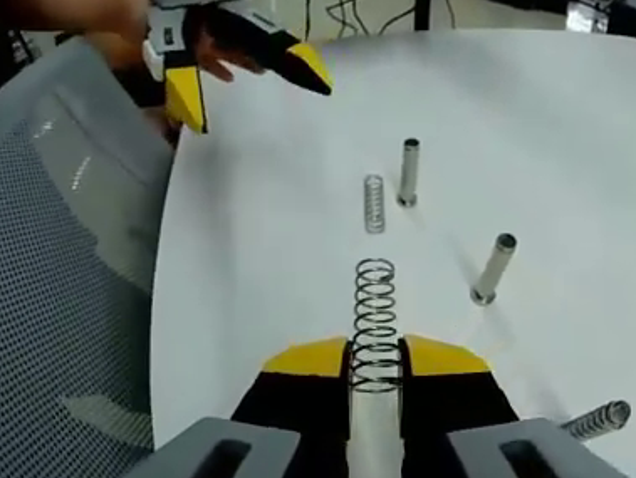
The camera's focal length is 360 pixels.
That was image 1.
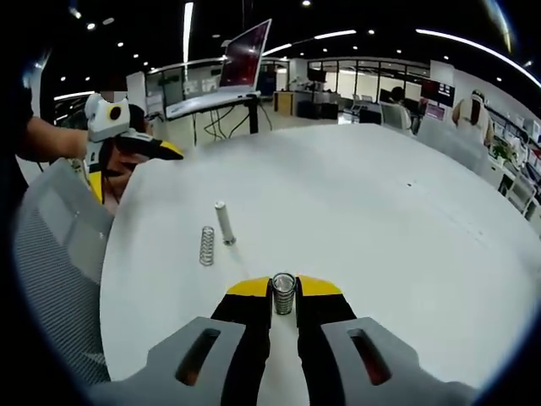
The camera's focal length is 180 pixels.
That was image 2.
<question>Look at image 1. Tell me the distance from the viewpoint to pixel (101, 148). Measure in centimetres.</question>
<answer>About 26.9cm.</answer>
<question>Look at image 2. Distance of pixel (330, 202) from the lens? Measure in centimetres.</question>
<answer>About 28.1cm.</answer>
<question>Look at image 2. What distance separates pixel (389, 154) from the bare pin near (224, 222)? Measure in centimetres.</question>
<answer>About 54.1cm.</answer>
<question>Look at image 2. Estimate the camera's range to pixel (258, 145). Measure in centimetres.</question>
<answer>About 50.8cm.</answer>
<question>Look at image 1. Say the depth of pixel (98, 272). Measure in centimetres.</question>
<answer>About 23.0cm.</answer>
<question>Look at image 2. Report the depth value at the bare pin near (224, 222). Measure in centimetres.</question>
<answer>About 19.0cm.</answer>
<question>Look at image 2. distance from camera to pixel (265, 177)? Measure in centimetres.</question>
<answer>About 34.9cm.</answer>
